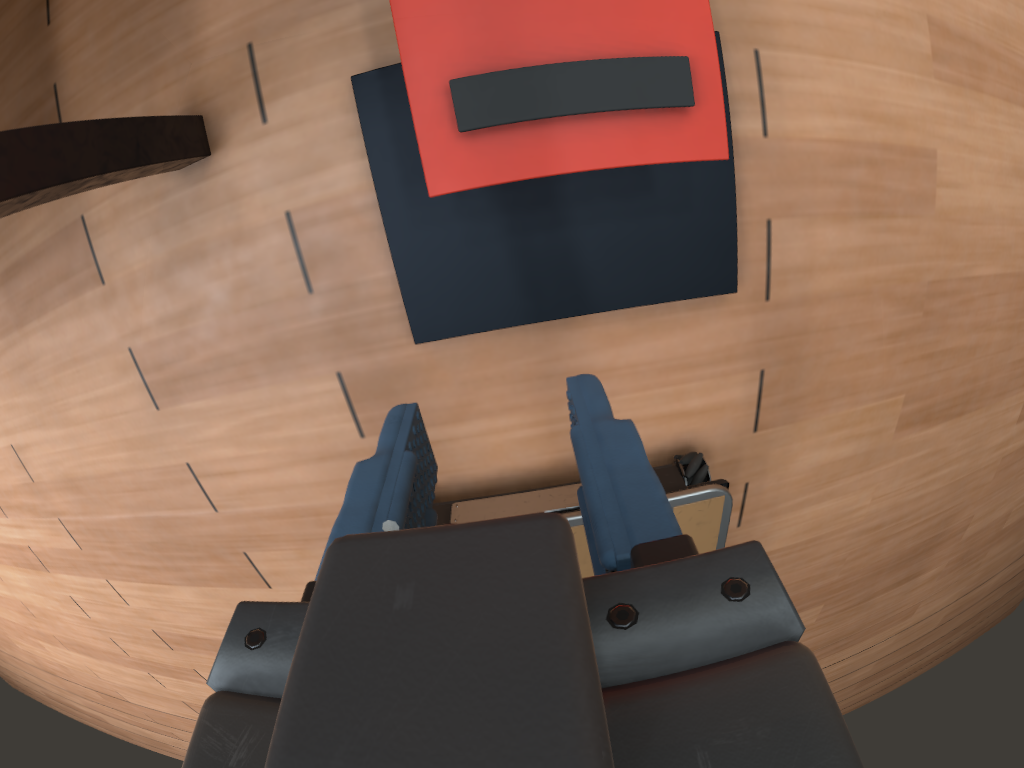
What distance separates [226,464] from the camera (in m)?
0.79

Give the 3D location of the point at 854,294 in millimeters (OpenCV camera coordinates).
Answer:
(604, -158, 674)

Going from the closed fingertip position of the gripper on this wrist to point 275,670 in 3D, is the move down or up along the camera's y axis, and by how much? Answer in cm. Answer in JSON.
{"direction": "down", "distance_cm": 3.2}

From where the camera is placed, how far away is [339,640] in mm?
41

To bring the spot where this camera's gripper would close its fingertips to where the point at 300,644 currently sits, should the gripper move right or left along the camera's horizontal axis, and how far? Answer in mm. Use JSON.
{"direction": "left", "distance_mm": 18}

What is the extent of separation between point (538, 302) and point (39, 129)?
631 mm

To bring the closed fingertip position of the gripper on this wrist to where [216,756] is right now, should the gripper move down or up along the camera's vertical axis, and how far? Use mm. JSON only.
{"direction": "down", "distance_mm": 40}

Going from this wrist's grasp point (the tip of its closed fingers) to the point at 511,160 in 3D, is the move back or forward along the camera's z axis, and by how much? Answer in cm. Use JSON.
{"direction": "forward", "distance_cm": 24.5}

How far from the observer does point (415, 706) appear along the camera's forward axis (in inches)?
1.35

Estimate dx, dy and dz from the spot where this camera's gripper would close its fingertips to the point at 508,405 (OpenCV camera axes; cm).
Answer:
(-0.1, 2.0, 59.2)

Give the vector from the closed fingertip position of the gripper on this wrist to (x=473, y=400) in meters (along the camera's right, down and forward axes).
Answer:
(-0.056, 0.012, 0.585)

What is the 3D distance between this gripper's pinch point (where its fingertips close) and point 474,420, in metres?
0.61

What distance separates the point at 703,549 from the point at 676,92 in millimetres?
700

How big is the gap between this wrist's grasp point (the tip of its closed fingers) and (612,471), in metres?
0.06

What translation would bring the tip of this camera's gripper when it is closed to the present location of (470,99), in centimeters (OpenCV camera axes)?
(-3.1, -26.0, 20.1)

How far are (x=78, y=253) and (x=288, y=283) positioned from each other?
0.45 meters

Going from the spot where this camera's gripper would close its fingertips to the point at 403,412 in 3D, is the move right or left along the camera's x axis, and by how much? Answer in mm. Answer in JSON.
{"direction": "left", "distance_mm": 29}

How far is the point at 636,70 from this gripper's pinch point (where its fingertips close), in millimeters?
368

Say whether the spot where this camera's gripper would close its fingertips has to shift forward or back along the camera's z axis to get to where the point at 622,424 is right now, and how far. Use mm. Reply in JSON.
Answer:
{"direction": "back", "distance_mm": 37}

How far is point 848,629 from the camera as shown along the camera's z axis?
129.5 centimetres
